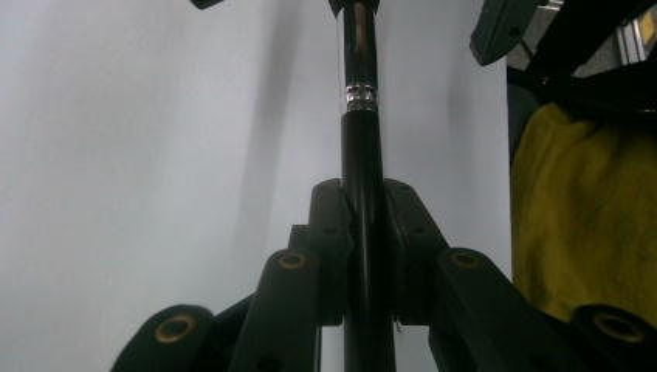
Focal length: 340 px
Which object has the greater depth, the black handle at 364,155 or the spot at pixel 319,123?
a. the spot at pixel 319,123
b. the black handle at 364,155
a. the spot at pixel 319,123
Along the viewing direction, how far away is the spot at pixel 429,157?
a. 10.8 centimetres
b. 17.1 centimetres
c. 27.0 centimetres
b. 17.1 centimetres
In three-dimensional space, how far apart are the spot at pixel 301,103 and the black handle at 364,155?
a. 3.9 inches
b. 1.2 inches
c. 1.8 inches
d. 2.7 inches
a. 3.9 inches
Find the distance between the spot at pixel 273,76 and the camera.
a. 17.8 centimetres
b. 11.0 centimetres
a. 17.8 centimetres
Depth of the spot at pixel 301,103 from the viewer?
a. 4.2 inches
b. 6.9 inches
b. 6.9 inches
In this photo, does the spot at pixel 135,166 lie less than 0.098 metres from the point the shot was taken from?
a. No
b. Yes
a. No
